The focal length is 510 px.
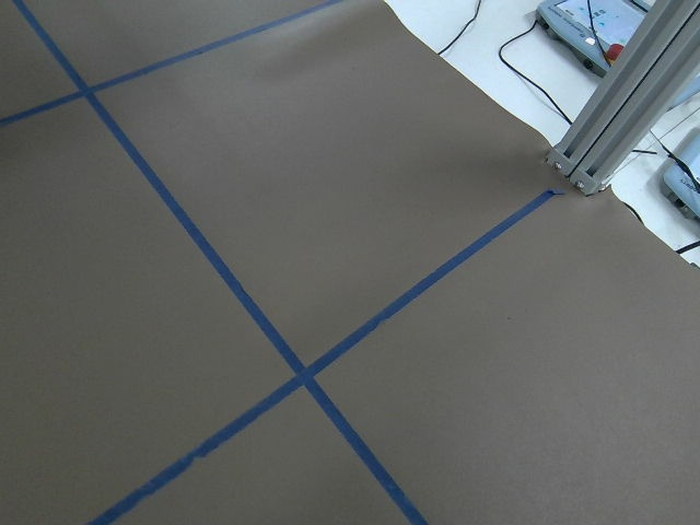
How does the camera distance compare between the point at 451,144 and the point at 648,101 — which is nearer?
the point at 648,101

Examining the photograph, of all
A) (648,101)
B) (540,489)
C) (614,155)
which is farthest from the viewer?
(614,155)

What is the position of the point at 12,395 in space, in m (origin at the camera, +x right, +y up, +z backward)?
(-0.258, -0.103, -0.384)

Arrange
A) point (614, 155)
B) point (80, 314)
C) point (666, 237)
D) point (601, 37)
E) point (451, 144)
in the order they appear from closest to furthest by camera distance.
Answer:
point (80, 314), point (614, 155), point (451, 144), point (666, 237), point (601, 37)

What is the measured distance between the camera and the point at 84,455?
36.9 centimetres

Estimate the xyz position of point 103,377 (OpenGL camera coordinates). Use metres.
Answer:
(-0.196, -0.093, -0.399)

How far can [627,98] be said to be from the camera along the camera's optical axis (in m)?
0.471

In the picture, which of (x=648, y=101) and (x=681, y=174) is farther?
(x=681, y=174)

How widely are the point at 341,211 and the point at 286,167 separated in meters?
0.079

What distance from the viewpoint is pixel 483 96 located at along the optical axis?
63.1 centimetres

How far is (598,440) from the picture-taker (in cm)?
42.4

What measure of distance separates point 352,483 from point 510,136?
1.405 feet

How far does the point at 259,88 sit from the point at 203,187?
158 mm

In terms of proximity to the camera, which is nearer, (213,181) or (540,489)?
(540,489)

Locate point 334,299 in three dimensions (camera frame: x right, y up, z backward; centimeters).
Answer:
(-1.6, -3.5, -46.1)

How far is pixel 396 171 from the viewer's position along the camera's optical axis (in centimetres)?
55.0

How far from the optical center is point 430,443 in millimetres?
405

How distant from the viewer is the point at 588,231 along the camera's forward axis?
1.772 feet

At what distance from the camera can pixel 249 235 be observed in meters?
0.485

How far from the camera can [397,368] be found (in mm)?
435

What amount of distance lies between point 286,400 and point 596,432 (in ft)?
0.864

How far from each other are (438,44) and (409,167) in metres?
0.406

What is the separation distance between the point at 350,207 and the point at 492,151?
7.53 inches
